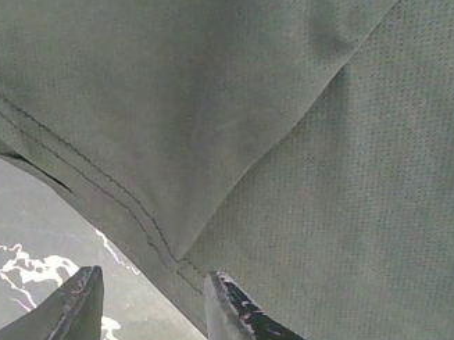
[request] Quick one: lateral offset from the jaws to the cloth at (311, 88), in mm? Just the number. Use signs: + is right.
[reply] 51
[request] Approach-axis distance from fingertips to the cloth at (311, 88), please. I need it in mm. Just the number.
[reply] 64
